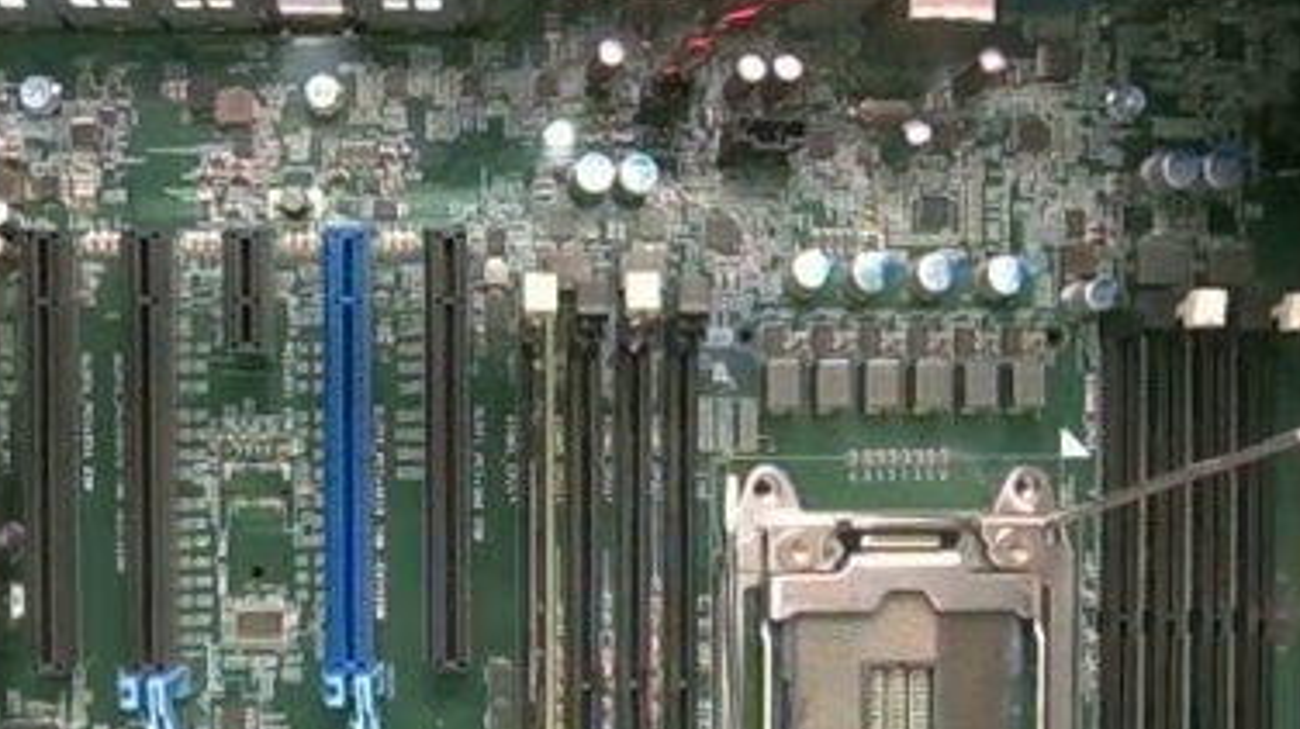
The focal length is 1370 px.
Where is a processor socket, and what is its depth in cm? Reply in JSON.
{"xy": [897, 651], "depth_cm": 28.6}
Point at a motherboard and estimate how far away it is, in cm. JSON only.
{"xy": [527, 426], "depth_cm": 28.4}
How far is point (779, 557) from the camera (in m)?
0.281
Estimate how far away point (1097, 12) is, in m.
0.289
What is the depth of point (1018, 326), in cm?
28.8
